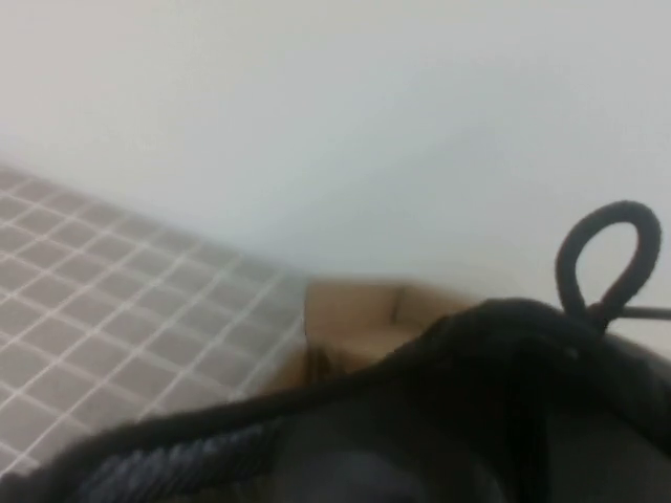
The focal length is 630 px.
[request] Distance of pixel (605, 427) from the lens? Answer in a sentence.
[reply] Seen from the camera, pixel (605, 427) lies at a depth of 8.3 cm.
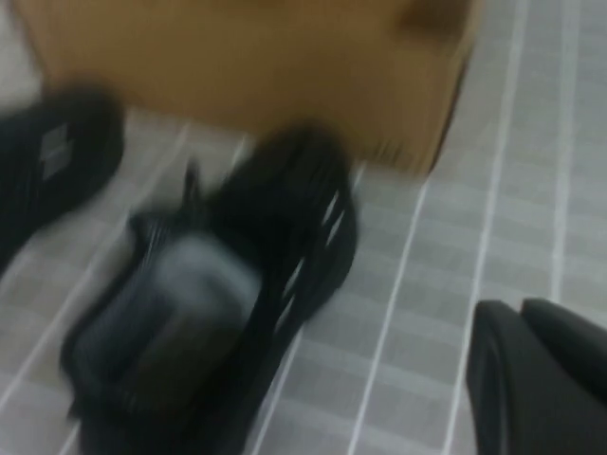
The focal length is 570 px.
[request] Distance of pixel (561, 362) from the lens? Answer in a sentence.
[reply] Seen from the camera, pixel (561, 362) lies at a depth of 9.1 cm.
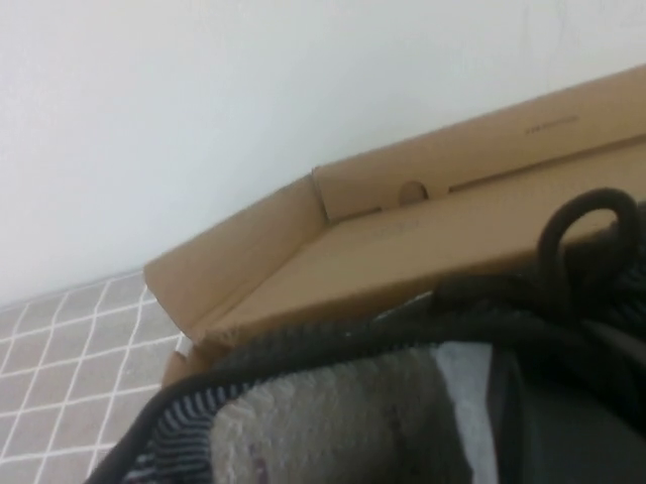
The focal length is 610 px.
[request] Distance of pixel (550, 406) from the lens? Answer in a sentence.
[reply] Seen from the camera, pixel (550, 406) lies at a depth of 8.4 cm.
